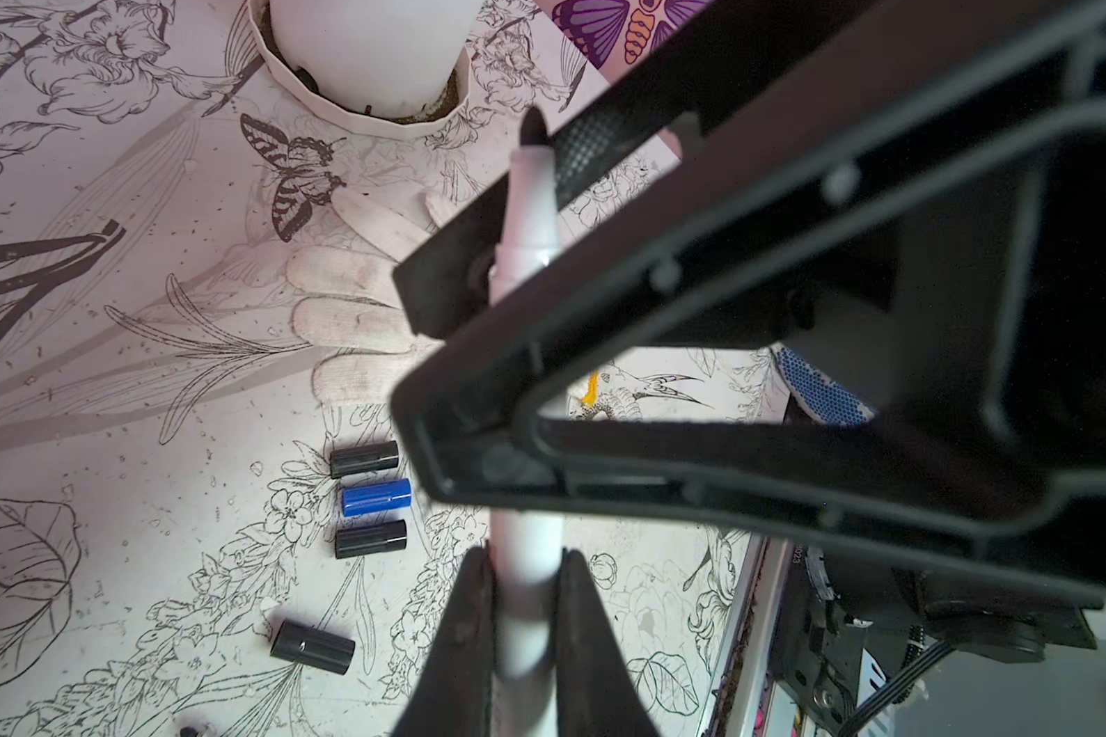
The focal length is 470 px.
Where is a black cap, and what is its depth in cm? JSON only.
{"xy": [305, 645], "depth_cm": 20.6}
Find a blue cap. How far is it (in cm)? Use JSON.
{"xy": [374, 497], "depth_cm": 24.2}
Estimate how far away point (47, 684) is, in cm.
17.6
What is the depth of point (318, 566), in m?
0.23
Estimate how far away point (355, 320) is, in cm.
27.9
